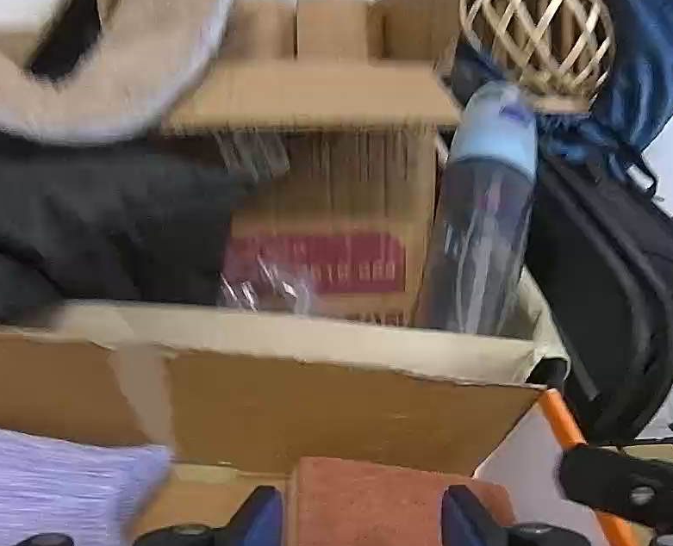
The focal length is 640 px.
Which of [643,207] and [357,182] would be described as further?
[643,207]

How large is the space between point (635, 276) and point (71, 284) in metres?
0.33

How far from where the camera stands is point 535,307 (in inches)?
17.05

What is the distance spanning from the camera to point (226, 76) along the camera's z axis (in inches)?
15.05

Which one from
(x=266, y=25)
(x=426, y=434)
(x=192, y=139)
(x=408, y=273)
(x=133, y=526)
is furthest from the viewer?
(x=266, y=25)

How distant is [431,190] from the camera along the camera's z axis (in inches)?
18.02

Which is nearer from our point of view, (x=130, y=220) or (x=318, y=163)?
(x=130, y=220)

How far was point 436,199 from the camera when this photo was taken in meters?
0.47

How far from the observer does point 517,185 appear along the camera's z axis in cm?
45.9

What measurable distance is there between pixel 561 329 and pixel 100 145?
314mm

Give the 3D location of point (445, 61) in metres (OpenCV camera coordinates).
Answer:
(0.076, -0.153, 0.440)

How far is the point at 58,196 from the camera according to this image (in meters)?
0.28

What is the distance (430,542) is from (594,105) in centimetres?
60.1

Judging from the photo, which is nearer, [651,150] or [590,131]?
[590,131]

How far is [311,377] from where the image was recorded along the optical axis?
0.25 meters

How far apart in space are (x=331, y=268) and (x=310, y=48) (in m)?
0.29

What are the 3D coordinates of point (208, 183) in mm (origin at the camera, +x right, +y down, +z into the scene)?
(-59, -42, 291)

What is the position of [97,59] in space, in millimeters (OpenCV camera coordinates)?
(-150, -137, 373)

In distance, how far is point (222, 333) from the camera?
31.9 centimetres

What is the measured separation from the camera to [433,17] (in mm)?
473

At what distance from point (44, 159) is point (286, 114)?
0.13 meters

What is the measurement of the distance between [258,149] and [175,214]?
0.483ft

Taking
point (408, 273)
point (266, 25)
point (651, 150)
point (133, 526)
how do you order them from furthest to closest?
1. point (651, 150)
2. point (266, 25)
3. point (408, 273)
4. point (133, 526)
